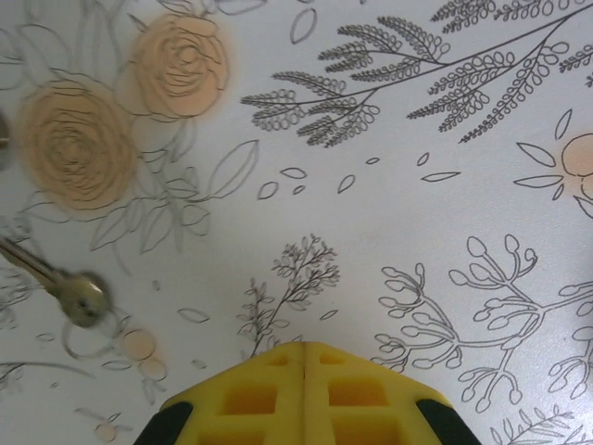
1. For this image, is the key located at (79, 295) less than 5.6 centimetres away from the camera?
No
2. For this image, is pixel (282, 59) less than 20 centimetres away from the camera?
Yes
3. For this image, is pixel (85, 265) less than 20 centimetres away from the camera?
Yes
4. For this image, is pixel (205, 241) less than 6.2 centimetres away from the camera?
No
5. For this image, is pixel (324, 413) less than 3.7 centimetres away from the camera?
No
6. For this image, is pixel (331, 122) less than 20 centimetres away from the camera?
Yes
